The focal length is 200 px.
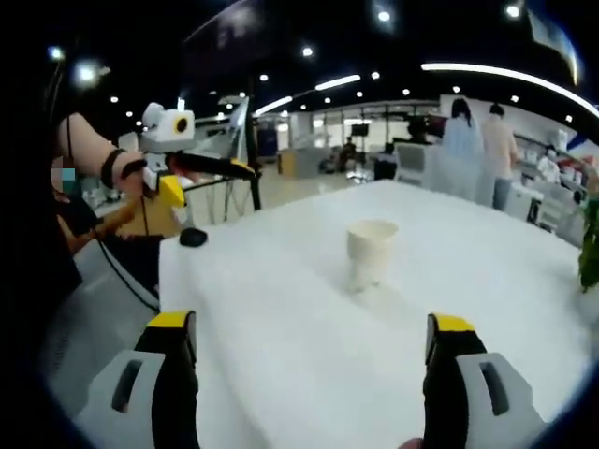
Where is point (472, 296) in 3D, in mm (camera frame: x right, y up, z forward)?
(286, -121, 248)

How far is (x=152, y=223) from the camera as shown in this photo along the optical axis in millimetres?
1442

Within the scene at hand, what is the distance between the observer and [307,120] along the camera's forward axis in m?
5.399

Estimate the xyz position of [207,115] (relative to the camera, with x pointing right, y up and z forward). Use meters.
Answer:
(-3.127, 3.433, 4.773)

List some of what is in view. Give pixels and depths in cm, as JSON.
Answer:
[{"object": "table", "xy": [263, 310], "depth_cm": 27.4}]

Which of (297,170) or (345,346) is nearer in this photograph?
(345,346)

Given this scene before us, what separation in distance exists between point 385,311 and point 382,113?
19.836 ft

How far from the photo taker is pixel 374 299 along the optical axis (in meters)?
0.284

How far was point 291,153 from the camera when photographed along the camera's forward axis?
200.07 inches

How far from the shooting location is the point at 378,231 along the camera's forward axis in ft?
0.914

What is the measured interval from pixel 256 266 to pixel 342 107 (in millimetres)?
6131

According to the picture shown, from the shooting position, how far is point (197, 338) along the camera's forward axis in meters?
0.213

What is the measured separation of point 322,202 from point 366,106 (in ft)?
18.717

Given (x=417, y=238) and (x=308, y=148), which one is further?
(x=308, y=148)

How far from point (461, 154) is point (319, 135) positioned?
509.1 cm

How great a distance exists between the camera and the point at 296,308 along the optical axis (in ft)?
0.913

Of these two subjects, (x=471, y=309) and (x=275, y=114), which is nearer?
(x=471, y=309)

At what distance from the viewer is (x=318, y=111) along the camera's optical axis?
17.300 feet
